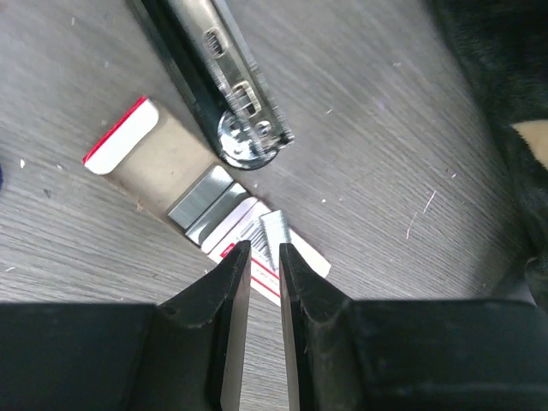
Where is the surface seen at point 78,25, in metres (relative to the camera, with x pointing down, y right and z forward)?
(-0.071, -0.074, 0.129)

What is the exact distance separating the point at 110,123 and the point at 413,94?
16.6 centimetres

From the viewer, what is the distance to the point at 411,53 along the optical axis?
0.615ft

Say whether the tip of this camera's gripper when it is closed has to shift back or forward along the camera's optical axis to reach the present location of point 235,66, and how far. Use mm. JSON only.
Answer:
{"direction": "back", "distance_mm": 20}

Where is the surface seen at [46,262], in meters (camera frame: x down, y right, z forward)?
(0.025, -0.103, 0.155)

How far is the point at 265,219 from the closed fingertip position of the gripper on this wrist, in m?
0.03

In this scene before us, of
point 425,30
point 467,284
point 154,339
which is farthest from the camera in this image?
point 467,284

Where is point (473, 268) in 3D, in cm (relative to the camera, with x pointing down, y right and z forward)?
(5.0, 17.3, 28.2)

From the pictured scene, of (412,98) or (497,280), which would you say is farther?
(497,280)

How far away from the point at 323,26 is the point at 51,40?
119 mm

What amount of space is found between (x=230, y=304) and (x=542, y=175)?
0.19 metres

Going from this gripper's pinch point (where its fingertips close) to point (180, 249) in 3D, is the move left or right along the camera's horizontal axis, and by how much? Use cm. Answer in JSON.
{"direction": "left", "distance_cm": 4.5}

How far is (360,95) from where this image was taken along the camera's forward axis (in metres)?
0.18

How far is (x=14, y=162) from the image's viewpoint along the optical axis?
137 millimetres

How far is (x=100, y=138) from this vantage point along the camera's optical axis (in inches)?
5.71

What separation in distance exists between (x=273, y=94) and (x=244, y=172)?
4.2cm

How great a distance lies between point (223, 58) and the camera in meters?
0.13

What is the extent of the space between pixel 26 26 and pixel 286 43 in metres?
0.11

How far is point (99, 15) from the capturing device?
13.0 centimetres

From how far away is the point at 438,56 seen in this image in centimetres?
19.5

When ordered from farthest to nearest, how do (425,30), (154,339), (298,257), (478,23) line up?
1. (425,30)
2. (478,23)
3. (298,257)
4. (154,339)

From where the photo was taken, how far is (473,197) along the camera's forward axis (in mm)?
250

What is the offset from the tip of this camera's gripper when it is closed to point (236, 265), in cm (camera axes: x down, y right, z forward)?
(0.1, -0.9, -3.7)

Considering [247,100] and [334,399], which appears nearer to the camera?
[334,399]

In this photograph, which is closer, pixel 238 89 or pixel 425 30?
pixel 238 89

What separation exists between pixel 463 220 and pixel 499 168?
0.152 ft

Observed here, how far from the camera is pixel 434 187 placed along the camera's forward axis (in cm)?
23.1
